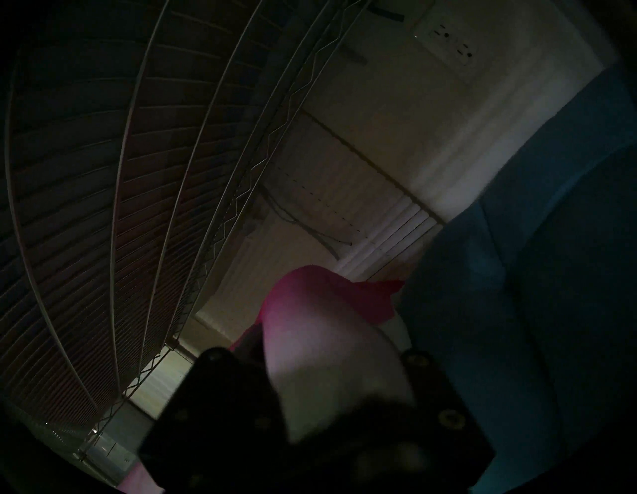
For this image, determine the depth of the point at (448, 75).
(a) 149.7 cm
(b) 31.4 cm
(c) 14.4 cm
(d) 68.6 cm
(b)
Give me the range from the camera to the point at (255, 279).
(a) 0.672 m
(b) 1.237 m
(a)
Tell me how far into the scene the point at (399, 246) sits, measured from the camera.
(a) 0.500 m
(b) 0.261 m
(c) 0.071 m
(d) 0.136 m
(a)
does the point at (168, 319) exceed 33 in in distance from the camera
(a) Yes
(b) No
(b)
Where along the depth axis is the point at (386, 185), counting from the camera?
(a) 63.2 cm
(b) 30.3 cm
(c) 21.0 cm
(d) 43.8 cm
(d)
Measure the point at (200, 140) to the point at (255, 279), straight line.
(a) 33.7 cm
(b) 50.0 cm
(b)
